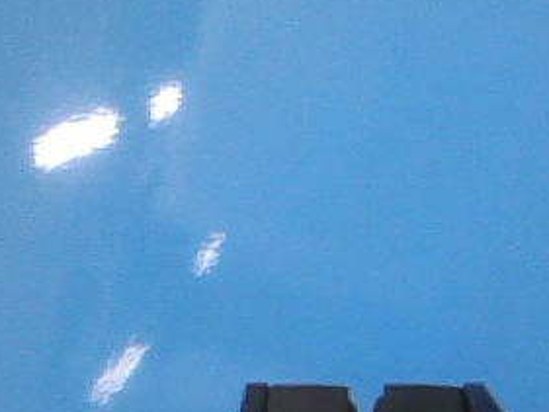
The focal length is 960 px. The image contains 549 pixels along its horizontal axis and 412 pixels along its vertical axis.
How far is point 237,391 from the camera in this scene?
8.99 inches

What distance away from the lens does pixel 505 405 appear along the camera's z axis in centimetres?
22.2

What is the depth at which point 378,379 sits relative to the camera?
220mm

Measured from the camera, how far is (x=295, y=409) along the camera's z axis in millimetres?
101

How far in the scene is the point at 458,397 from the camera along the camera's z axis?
10.3 cm

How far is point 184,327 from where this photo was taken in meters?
0.231

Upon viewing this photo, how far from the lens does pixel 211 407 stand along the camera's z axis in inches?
9.00
